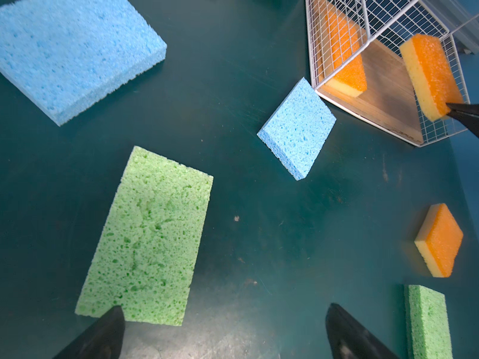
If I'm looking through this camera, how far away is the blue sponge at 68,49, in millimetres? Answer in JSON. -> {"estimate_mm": 153}
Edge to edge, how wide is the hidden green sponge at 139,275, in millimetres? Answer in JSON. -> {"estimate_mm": 68}
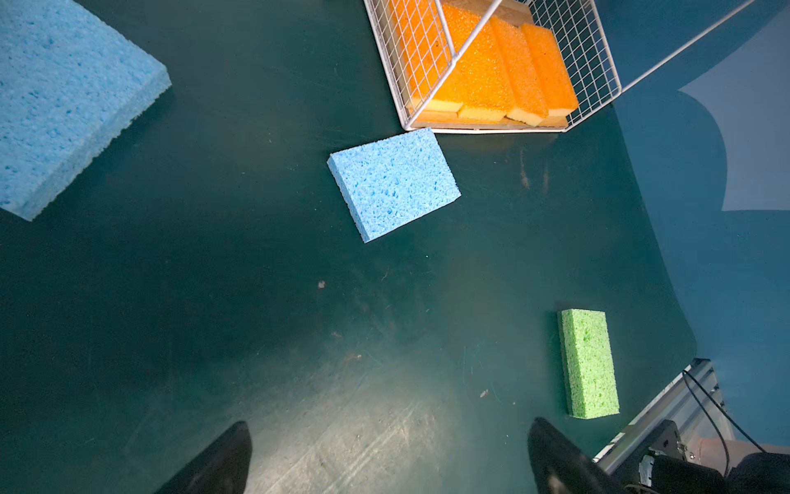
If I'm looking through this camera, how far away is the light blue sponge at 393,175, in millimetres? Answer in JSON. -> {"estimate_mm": 248}
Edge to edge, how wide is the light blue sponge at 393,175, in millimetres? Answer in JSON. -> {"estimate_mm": 72}
